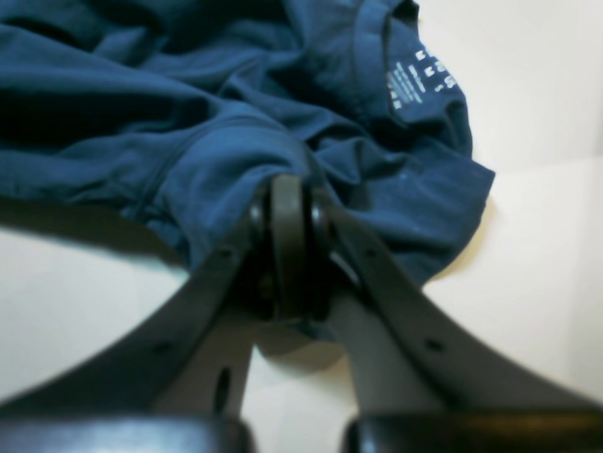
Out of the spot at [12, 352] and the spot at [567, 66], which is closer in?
The spot at [12, 352] is closest.
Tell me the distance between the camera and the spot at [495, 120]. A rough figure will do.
Depth: 27 cm.
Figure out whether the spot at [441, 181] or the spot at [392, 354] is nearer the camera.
The spot at [392, 354] is closer to the camera.
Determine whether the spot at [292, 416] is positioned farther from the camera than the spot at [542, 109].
nope
